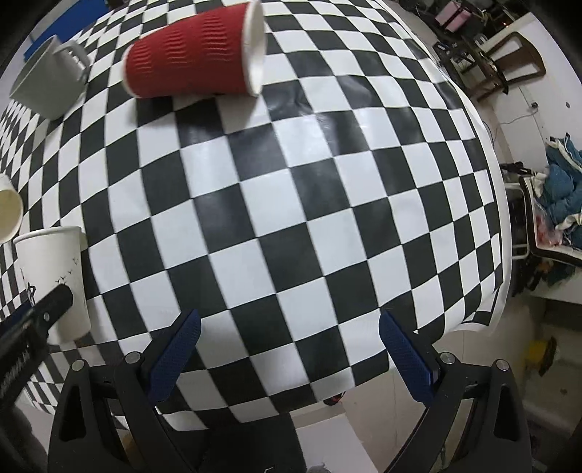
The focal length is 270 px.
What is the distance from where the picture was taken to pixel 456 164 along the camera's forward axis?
0.694ft

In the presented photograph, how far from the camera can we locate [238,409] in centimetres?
18.6

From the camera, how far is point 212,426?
182 millimetres

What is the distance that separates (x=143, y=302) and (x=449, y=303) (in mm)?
327

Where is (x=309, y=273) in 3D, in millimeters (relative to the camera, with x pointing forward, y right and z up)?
(190, 17, -23)

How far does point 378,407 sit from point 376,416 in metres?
0.09

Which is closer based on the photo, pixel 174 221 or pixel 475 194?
pixel 174 221

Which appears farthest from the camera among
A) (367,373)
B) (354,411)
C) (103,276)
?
(354,411)

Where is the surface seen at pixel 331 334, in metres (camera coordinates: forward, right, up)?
(0.193, 0.038, -0.080)

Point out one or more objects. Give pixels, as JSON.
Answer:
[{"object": "red ribbed cup", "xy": [193, 58]}, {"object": "grey mug", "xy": [47, 80]}]

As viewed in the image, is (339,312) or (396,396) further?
(396,396)

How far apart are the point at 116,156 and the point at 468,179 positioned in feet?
1.35

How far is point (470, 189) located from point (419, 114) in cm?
11.5

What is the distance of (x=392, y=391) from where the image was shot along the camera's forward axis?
1.06 metres

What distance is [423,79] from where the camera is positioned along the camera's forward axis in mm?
209

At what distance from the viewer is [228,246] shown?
182 mm

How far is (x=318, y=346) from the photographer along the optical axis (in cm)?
19.3

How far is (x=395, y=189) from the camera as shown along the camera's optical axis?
197mm
